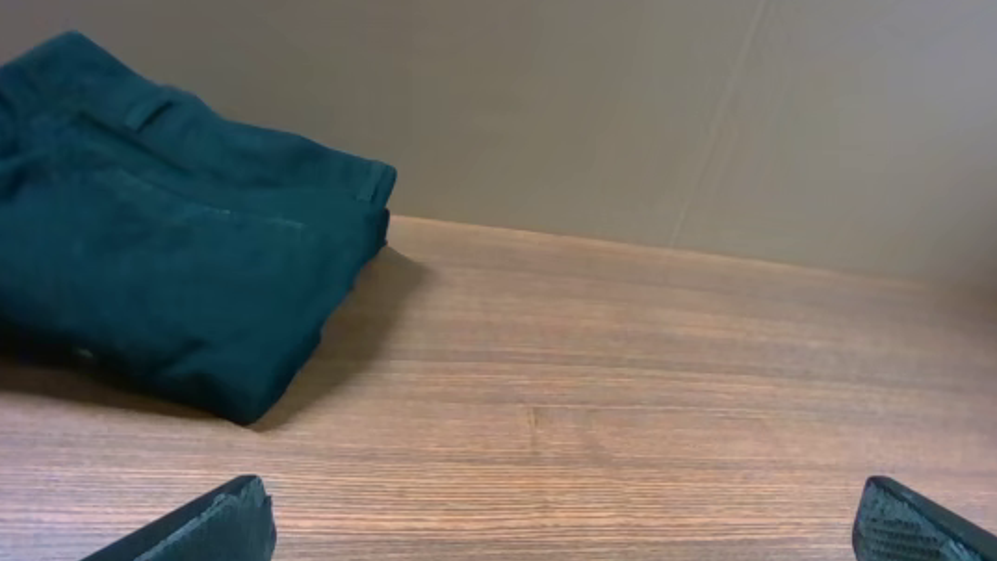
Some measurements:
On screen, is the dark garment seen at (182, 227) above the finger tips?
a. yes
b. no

a.

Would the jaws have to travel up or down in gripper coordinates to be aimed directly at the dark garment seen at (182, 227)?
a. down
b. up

a.

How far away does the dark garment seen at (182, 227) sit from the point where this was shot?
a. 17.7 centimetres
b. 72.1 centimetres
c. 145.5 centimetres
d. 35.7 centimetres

d.

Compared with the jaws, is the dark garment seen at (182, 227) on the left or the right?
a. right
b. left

b.

